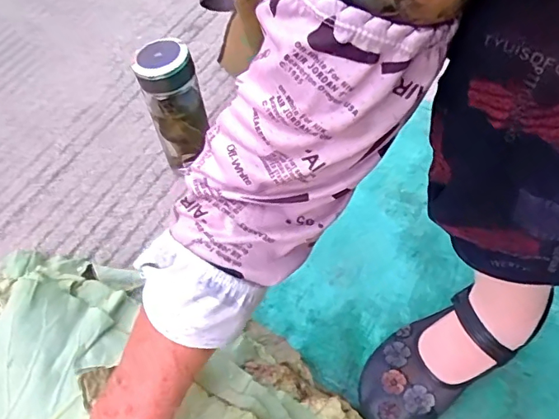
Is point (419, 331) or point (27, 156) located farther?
point (27, 156)

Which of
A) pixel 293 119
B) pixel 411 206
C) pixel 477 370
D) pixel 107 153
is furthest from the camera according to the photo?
pixel 107 153

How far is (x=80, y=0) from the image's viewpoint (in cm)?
101.1

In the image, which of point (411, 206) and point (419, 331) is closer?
point (419, 331)

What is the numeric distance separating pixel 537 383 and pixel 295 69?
1.471 feet

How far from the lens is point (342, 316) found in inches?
22.25

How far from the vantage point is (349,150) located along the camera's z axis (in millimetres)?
275

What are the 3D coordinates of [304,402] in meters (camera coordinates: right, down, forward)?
(0.025, 0.190, 0.485)

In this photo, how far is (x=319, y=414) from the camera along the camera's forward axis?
0.473 m

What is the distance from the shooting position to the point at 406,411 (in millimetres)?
476

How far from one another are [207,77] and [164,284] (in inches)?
23.26

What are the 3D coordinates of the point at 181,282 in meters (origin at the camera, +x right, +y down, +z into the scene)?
(-0.062, 0.047, 0.315)

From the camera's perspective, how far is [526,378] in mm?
513

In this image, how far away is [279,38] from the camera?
0.239 metres

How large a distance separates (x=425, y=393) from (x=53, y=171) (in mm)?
590

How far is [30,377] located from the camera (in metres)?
0.484

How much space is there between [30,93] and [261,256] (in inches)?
27.77

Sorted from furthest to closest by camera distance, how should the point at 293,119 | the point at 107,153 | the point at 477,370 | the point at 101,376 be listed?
1. the point at 107,153
2. the point at 477,370
3. the point at 101,376
4. the point at 293,119

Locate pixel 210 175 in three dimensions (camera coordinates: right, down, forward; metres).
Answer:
(-0.043, -0.021, 0.310)

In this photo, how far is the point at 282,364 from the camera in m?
0.514

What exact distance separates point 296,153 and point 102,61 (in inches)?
28.37

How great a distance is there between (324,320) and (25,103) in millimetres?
631

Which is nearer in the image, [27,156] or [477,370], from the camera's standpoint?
[477,370]
